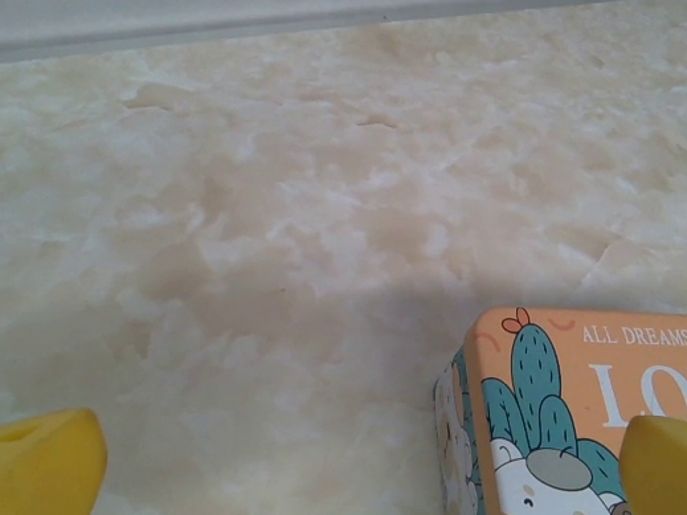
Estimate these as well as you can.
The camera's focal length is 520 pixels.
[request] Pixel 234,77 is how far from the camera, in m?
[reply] Maybe 0.38 meters.
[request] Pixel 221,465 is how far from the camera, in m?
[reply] Maybe 0.24 meters.
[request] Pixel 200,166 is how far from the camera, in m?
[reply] Maybe 0.33 meters.
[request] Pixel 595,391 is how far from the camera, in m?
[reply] Maybe 0.20 meters.
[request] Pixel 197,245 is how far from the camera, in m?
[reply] Maybe 0.30 meters.
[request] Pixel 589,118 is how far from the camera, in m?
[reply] Maybe 0.40 meters.
